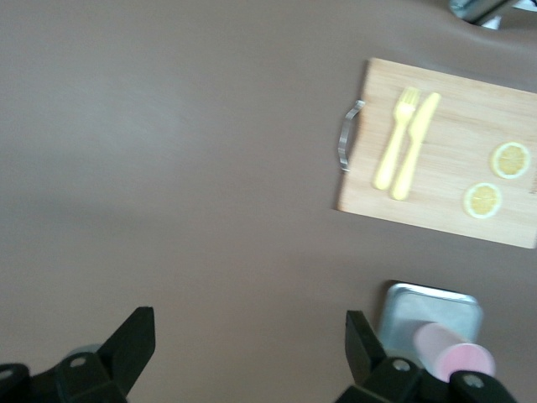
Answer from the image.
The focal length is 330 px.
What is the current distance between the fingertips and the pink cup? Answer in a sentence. The fingertips are 15.3 inches from the pink cup.
